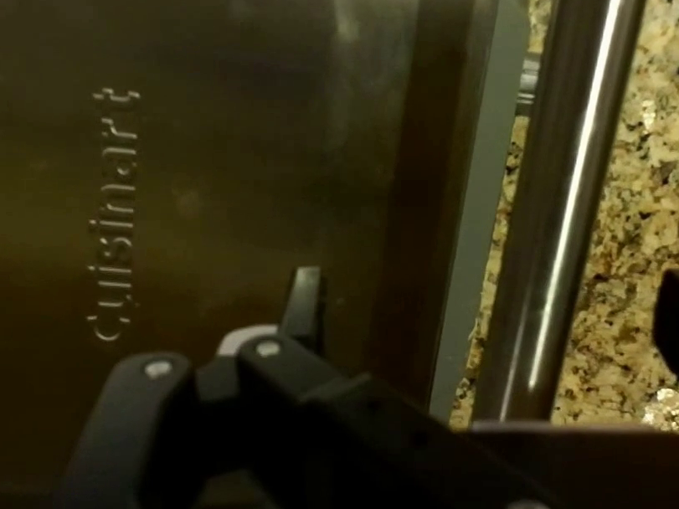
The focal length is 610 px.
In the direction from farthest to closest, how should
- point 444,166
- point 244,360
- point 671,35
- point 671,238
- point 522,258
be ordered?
1. point 671,238
2. point 671,35
3. point 444,166
4. point 522,258
5. point 244,360

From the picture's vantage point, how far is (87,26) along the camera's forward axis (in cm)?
17.1

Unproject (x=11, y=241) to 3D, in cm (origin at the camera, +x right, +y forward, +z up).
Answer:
(-9.7, 18.9, 0.4)

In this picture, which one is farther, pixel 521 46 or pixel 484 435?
pixel 521 46

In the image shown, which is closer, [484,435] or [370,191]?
[484,435]

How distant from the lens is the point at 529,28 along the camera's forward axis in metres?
0.244

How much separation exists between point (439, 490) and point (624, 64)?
101mm

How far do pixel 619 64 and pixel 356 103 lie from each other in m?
0.079

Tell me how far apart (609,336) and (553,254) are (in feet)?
0.855

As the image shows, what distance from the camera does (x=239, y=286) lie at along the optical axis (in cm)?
19.7

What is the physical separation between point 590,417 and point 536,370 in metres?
0.274

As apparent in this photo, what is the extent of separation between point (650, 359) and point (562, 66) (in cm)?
29.9

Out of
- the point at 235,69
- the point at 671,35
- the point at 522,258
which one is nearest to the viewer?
the point at 522,258

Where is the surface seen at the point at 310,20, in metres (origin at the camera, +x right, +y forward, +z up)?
(-0.008, 0.175, 0.067)

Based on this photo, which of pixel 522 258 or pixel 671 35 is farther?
pixel 671 35

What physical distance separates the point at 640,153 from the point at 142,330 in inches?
11.01

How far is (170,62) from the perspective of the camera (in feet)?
0.575

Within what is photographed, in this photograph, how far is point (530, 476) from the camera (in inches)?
3.32

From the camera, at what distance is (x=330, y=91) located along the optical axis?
0.182m

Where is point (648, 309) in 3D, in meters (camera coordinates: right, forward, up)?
(0.187, 0.361, -0.033)

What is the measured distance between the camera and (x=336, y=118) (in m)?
0.184

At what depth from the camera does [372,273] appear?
0.662 ft

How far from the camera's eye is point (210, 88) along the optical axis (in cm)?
17.8
